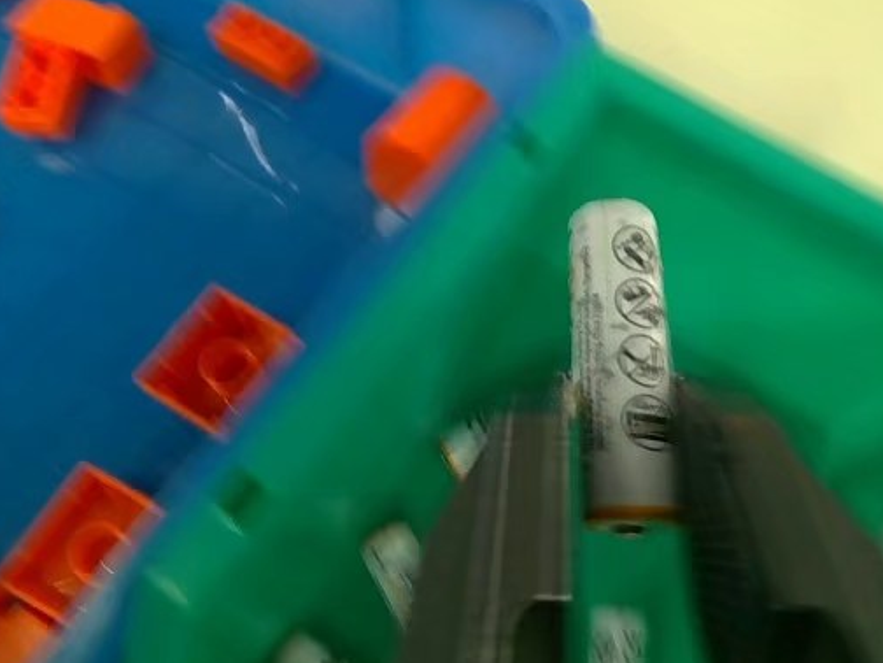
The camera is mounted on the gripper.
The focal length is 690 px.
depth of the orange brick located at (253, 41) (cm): 22.1
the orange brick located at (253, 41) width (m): 0.018
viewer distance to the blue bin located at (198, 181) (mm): 218
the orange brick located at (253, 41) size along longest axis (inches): 1.4
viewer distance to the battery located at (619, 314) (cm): 10.5
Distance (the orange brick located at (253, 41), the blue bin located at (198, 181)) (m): 0.049
